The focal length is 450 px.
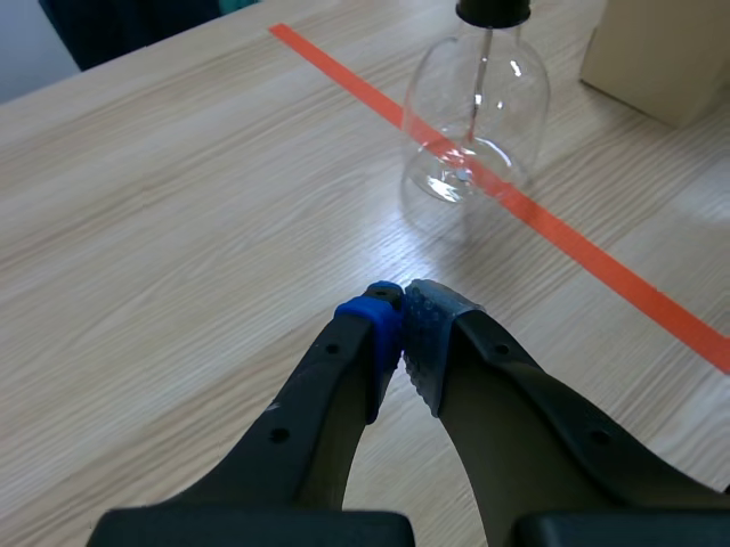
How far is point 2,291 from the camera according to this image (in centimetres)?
30.1

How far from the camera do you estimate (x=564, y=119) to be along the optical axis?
0.364 meters

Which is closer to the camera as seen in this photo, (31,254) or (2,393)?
(2,393)

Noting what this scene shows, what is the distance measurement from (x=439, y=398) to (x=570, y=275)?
0.679 feet

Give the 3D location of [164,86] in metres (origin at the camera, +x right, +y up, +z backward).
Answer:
(-0.195, 0.189, -0.425)

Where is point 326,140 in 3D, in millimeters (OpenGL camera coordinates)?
(-34, 116, -365)

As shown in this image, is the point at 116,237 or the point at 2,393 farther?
the point at 116,237

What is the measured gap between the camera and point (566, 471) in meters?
0.063

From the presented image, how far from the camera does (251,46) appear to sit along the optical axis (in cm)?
45.6

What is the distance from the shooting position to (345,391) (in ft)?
0.268

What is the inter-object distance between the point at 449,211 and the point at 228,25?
0.355 meters

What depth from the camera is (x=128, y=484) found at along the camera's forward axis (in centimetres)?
22.7

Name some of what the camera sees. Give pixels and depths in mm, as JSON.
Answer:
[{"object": "flask", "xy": [477, 107], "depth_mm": 262}]

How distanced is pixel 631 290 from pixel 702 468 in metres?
0.103

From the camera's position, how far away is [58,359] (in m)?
0.269

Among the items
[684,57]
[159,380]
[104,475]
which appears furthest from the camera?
[684,57]

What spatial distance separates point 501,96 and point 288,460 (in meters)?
0.255

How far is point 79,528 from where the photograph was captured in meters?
0.217
